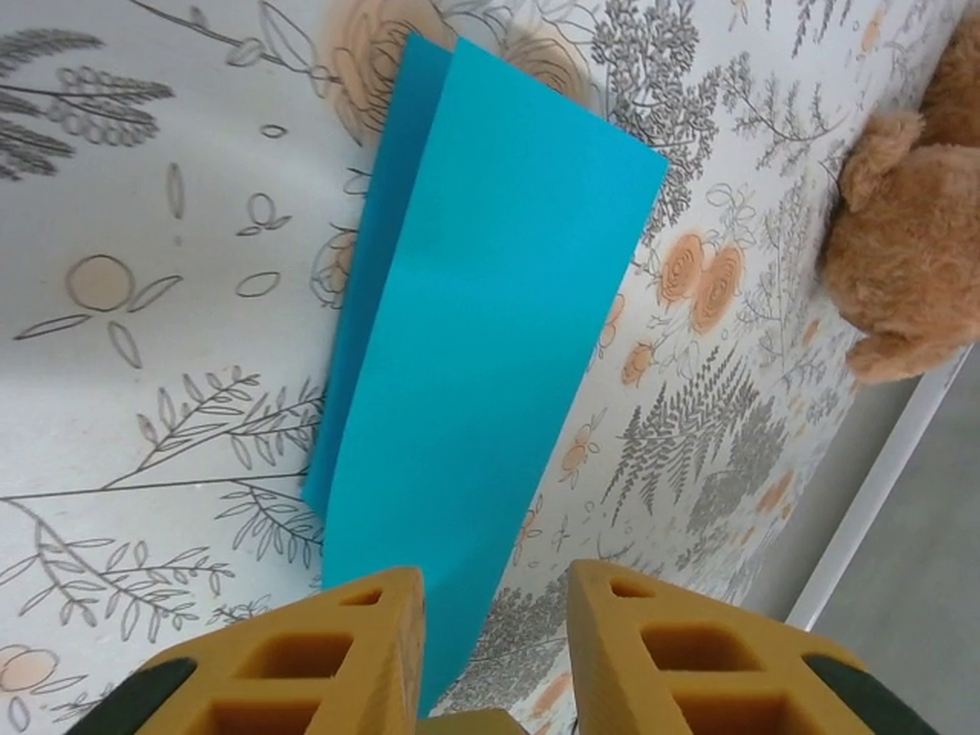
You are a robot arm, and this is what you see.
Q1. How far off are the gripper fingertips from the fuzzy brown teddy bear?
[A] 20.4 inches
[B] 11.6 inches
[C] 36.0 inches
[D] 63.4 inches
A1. [B] 11.6 inches

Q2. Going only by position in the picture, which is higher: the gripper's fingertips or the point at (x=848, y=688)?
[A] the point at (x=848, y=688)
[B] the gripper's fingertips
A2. [B] the gripper's fingertips

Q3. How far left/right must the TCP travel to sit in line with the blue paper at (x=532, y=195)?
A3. Right by 0.3 inches

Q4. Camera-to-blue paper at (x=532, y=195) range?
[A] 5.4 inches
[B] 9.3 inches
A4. [A] 5.4 inches

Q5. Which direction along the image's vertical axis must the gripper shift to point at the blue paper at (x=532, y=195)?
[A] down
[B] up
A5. [B] up

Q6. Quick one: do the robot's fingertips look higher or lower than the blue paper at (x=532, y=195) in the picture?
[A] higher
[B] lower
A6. [B] lower

